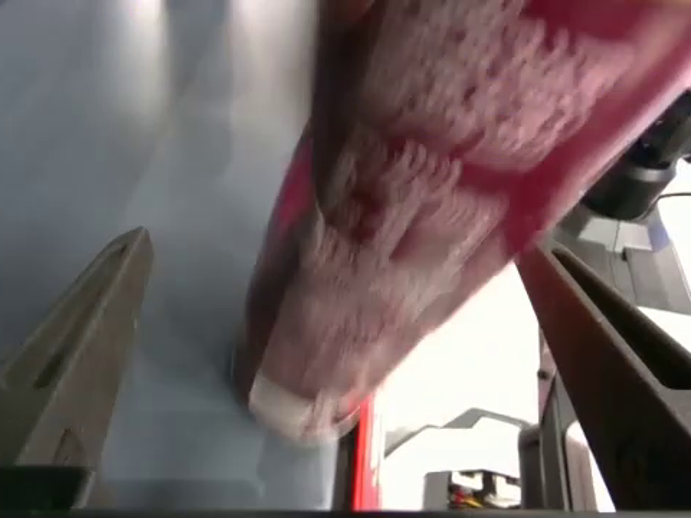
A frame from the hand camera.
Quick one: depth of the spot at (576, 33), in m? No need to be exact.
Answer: ~0.07 metres
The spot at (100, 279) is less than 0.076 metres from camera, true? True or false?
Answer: false
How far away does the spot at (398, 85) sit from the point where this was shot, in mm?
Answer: ~78 millimetres
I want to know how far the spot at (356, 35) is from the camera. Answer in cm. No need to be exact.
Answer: ~8 centimetres
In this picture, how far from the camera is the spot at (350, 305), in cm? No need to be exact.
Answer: ~12 centimetres
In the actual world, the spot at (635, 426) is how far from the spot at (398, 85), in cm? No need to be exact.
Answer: ~7 centimetres
